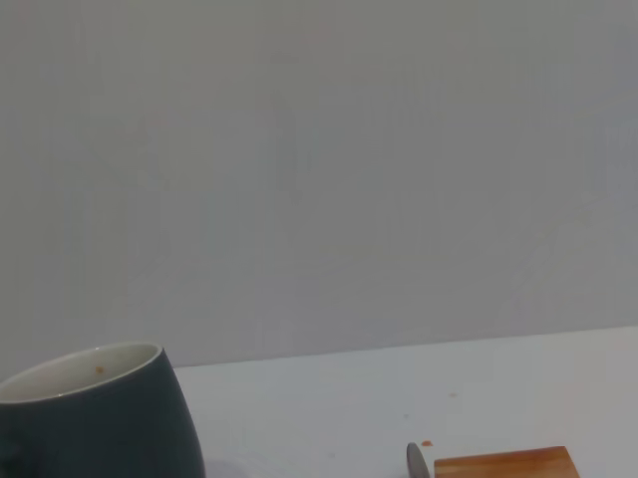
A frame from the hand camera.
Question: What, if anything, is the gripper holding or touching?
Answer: It is not clear from this photo that the gripper is holding or touching anything.

Question: From this vantage point, how far off is the cup at pixel (x=95, y=412)?
Answer: 25.7 centimeters

Question: Roughly how far is the surface at (x=431, y=147) from the cup at pixel (x=95, y=412) in the actual scene?
Answer: 32.7 centimeters

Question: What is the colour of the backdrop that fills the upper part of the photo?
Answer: Light grey

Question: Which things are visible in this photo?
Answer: A dark cup-like container, a flat orange-brown object, a slim grey object and a few small specks are visible on a white surface before a plain grey backdrop.

